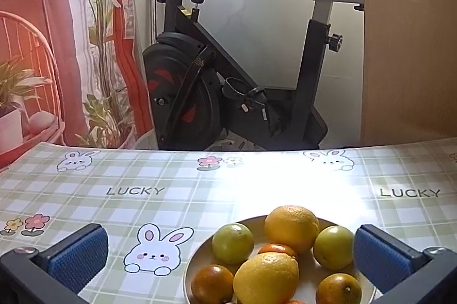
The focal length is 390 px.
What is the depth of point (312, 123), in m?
1.215
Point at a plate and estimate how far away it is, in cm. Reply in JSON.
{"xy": [312, 273], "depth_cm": 37.7}
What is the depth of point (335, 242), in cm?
36.0
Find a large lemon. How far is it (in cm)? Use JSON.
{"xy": [266, 280], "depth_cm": 31.3}
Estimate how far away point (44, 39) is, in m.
0.855
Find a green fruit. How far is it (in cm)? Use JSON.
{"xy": [232, 242], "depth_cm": 38.6}
